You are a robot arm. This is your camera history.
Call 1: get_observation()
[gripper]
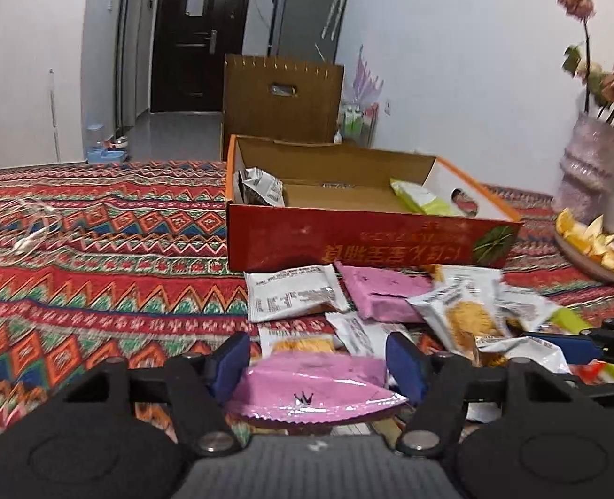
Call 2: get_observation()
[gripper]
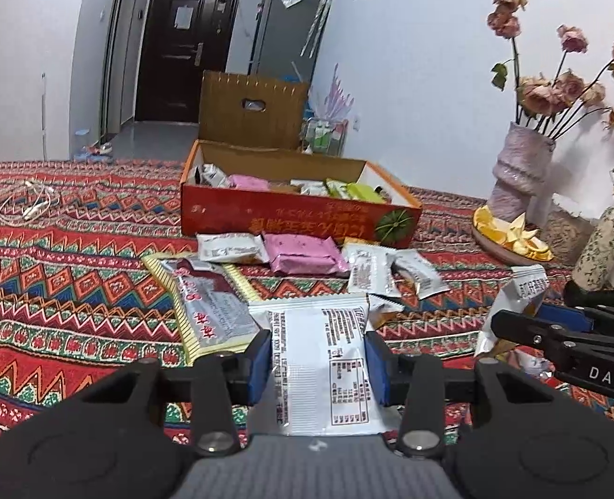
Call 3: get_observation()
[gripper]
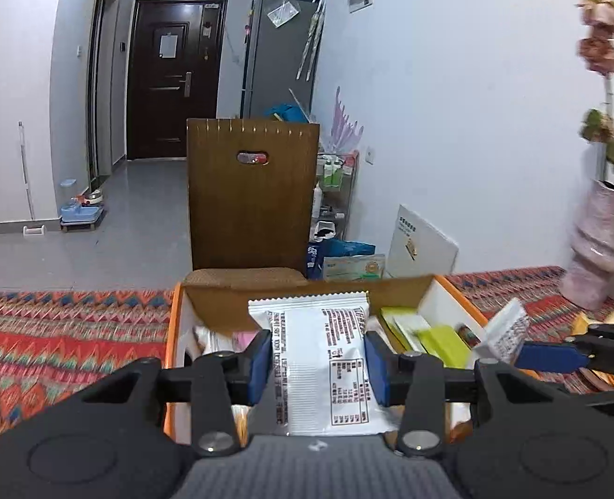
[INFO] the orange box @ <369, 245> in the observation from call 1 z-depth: 32cm
